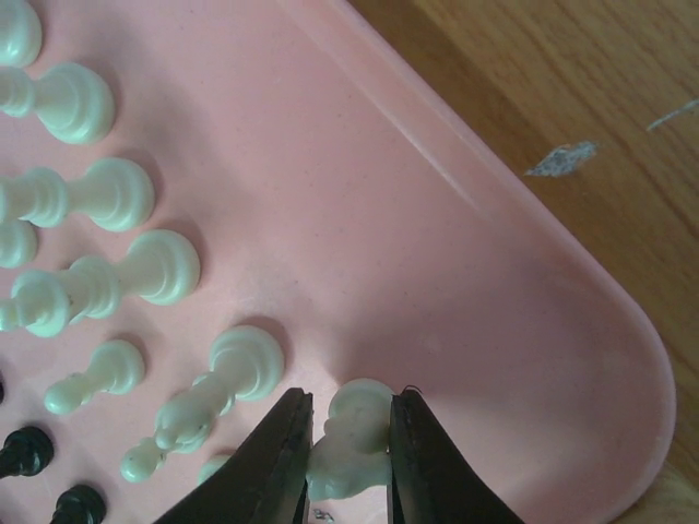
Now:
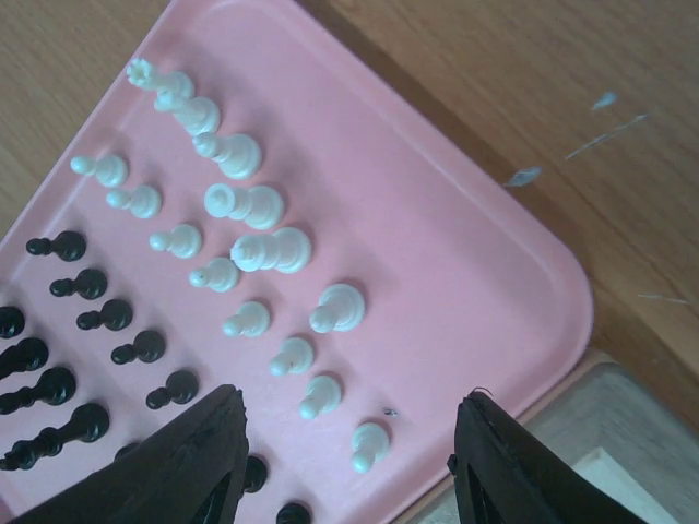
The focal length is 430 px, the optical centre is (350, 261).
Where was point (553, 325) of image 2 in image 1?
[592, 423]
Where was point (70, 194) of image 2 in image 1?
out of view
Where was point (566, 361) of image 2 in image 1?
[614, 498]
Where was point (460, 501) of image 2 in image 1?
on the gripper
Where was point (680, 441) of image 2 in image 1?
out of view
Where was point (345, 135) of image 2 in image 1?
[249, 71]
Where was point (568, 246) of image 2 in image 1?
[632, 288]
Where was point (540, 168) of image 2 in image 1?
[596, 145]
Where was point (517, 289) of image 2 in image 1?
[535, 358]
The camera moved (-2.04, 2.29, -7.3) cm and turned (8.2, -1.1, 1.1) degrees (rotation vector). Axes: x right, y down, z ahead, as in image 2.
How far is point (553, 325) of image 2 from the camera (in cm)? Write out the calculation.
In image 1: (592, 423)
Lens distortion: small
With the camera's turn undone = (592, 423) rotated by (-8.2, 1.1, -1.1) degrees = (624, 495)
Shift in y = 495 - 325 = 170 px
Pixels from centre = 495 - 261 = 234 px
Depth = (focal length · move down - pixels from centre · move ahead) / shift = (430 · 2.29 - 234 · (-7.3)) / 170 = (984.7 - (-1708.2)) / 170 = 2692.9 / 170 = 15.8 cm
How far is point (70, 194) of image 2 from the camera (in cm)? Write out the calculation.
In image 1: out of view, so can't triangulate
Depth by eye ≈ 21.5 cm
